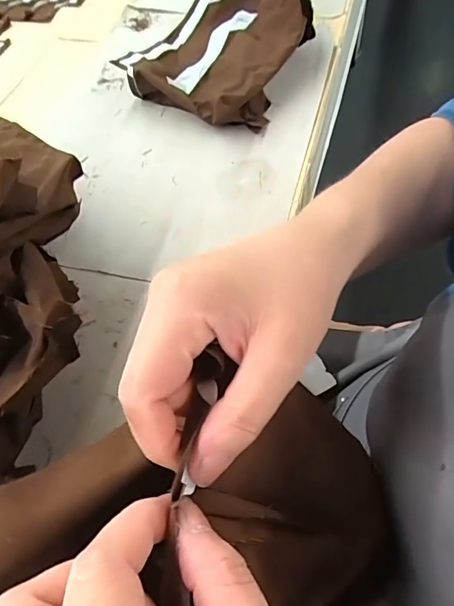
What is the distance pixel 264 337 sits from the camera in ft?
0.58

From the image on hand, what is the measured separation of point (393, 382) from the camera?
0.868ft

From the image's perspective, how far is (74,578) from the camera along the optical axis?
132 millimetres

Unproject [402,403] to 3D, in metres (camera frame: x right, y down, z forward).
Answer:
(0.099, 0.056, 0.252)

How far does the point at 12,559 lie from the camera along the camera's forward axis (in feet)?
0.68

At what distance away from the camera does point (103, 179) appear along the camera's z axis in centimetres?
54.4

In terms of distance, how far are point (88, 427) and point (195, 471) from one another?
23.9 cm

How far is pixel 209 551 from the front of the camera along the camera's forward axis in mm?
147

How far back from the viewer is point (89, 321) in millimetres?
443

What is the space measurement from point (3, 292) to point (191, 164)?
27.5 centimetres

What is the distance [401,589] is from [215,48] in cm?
63.9

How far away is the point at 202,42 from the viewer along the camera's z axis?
2.139 feet

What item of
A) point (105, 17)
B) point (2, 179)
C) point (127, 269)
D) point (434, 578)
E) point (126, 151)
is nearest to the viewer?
point (434, 578)

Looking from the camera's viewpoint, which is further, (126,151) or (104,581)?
(126,151)

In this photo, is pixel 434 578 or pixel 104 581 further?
pixel 434 578

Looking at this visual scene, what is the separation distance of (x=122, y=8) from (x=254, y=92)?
0.34 m

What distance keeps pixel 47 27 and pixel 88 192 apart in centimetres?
39.3

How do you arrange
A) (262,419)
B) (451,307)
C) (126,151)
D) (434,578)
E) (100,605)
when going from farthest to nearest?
(126,151) > (451,307) > (434,578) > (262,419) > (100,605)

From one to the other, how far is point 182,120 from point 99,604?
554 millimetres

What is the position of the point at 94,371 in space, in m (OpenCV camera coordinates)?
(-0.118, 0.061, 0.410)

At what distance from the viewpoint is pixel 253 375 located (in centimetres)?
17.3

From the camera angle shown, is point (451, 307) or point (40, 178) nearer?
point (451, 307)

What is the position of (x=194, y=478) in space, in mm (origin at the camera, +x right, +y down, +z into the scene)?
(-12, 66, 172)
